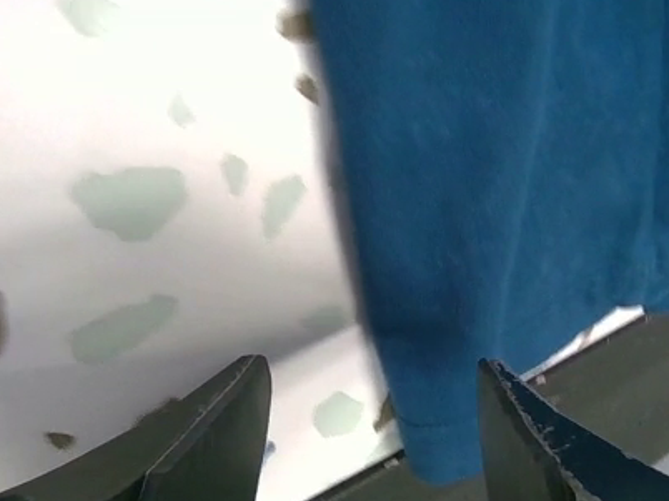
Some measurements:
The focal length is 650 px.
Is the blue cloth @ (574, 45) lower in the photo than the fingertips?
No

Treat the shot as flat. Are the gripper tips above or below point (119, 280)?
Below

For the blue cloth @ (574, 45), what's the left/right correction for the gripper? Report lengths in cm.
Right 5.1 cm

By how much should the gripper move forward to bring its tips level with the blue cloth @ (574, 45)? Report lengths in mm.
66 mm

